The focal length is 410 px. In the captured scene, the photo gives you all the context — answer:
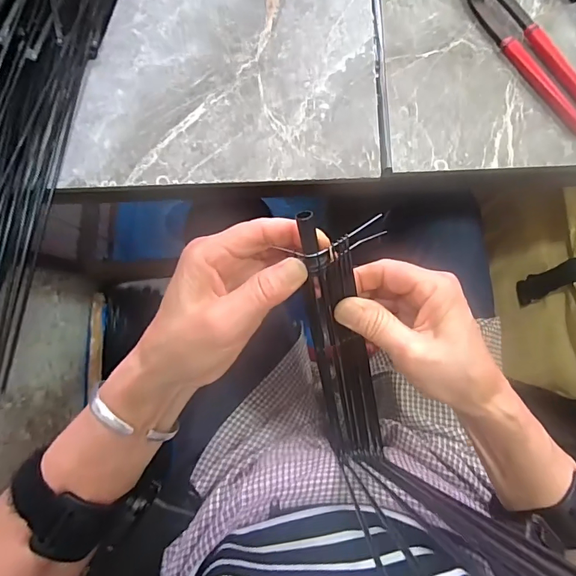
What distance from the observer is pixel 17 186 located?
0.38 m

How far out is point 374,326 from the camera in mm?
260

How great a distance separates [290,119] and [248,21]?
0.11m

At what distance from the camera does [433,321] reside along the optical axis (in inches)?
9.94

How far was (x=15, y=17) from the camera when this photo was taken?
1.176ft

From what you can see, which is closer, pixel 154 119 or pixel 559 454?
pixel 559 454

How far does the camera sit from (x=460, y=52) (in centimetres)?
34.2

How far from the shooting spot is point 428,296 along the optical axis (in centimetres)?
25.0

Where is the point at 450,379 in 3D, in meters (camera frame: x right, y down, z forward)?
(0.101, 0.055, 0.243)

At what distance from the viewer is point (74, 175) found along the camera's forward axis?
1.237ft

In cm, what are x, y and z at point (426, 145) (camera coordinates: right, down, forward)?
(12.3, -12.6, 33.8)

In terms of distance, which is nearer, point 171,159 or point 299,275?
point 299,275

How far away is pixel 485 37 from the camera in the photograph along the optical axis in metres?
0.34

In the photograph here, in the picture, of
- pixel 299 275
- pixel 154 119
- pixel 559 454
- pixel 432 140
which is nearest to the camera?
pixel 299 275

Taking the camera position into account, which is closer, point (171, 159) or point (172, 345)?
point (172, 345)

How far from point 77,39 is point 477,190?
1.796 ft

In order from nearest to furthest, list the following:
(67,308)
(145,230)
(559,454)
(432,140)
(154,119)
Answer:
(559,454)
(432,140)
(154,119)
(67,308)
(145,230)

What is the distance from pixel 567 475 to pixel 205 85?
1.384 ft

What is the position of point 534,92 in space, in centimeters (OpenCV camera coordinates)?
(22.2, -17.6, 32.7)

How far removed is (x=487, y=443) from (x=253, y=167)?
282 millimetres

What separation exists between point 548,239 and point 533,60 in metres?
0.29

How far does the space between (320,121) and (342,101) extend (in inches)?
1.09

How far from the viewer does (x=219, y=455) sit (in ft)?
1.53
